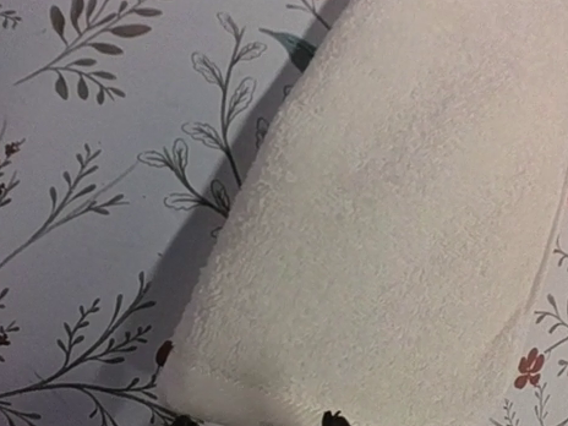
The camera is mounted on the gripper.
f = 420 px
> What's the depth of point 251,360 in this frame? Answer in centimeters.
approx. 11.8 centimetres
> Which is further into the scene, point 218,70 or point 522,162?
point 522,162
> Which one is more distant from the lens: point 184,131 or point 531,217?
point 531,217
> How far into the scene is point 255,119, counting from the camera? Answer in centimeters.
approx. 13.7 centimetres
